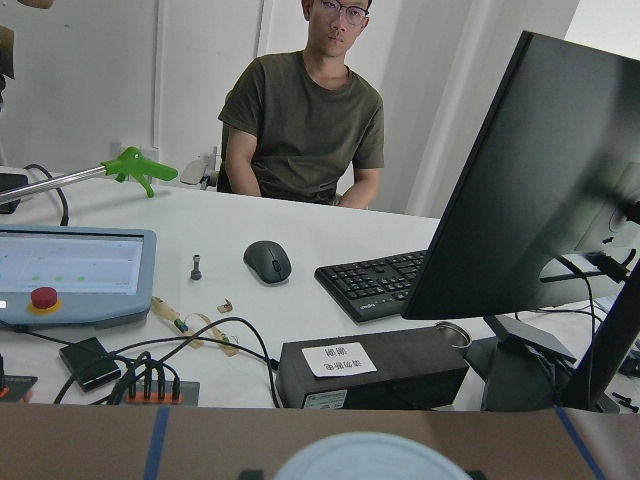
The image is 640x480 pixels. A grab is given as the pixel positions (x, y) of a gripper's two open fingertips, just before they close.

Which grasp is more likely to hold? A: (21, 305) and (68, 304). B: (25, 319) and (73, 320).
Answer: A

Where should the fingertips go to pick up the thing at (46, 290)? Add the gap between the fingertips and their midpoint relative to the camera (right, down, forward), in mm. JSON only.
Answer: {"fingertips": [[22, 307], [68, 300]], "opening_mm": 50, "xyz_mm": [-345, 82, 579]}

